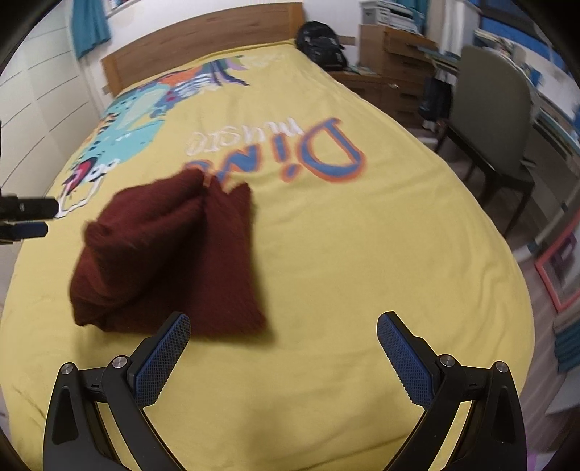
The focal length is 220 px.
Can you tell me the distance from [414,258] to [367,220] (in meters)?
0.082

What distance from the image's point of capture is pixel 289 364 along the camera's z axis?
204mm

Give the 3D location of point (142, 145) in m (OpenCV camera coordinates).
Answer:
(-0.426, -0.303, 0.514)

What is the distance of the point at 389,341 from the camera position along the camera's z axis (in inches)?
3.65

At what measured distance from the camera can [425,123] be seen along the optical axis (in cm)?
139.3

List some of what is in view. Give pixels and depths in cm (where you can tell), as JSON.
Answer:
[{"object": "black backpack", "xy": [321, 44]}, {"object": "garment", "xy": [174, 254], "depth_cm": 25.0}, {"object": "wooden headboard", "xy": [203, 40]}, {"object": "grey chair", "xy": [493, 120]}]

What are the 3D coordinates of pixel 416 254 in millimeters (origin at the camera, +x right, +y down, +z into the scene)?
(170, 9, 258)

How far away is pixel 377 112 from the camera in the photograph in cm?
51.6

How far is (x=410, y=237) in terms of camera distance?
0.273 meters

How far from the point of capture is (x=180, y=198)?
255mm

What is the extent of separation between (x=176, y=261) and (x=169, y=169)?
26.0 cm

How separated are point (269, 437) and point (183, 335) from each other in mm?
158

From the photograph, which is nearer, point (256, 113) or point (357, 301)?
point (357, 301)

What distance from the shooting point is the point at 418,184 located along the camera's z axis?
1.083ft

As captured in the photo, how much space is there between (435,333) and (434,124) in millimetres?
1955

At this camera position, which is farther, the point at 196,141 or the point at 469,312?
the point at 196,141

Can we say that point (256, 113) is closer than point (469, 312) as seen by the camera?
No

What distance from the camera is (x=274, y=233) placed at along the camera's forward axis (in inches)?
11.49
